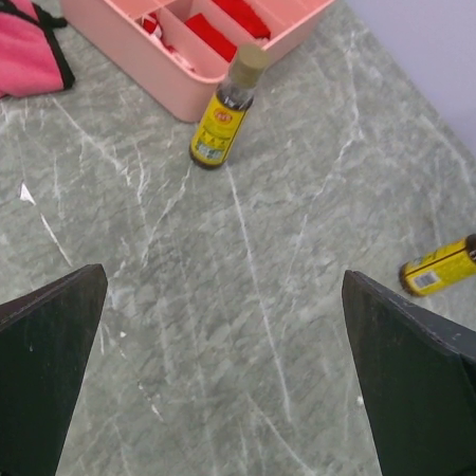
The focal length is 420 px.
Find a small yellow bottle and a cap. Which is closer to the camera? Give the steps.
Small yellow bottle: at (212, 144), depth ≈ 42.8 cm
Cap: at (252, 59), depth ≈ 34.6 cm
Depths: 34.6 < 42.8
Closer: cap
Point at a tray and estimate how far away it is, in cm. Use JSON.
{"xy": [106, 4], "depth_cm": 41.4}
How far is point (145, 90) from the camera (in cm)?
48.5
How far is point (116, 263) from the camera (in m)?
0.391
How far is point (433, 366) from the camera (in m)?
0.080
